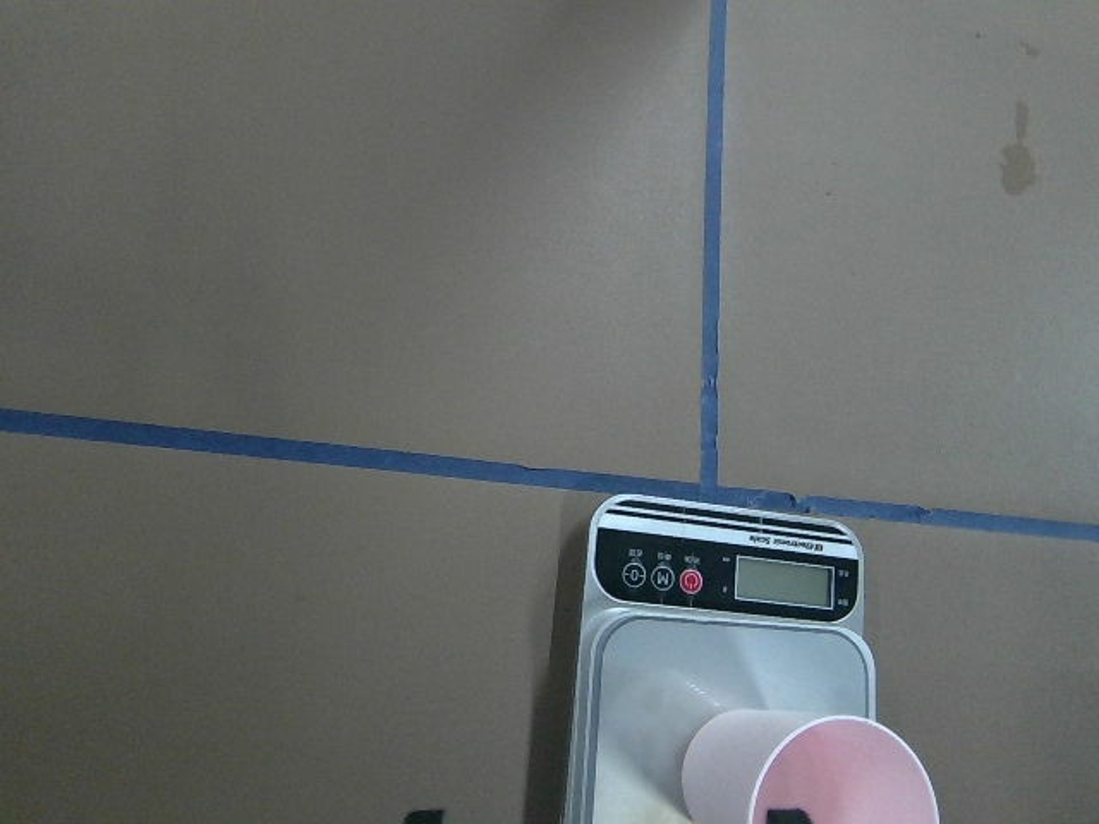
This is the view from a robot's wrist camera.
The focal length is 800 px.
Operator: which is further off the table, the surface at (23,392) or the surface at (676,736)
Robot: surface at (676,736)
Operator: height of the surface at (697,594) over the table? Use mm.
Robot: 20
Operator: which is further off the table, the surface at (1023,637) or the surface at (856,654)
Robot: surface at (856,654)
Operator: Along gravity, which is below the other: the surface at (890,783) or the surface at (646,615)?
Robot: surface at (646,615)
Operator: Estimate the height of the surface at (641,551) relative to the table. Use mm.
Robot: 19
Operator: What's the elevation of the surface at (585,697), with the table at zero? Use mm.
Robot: 28
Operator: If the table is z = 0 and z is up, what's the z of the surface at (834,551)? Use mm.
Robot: 20
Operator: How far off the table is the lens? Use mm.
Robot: 391
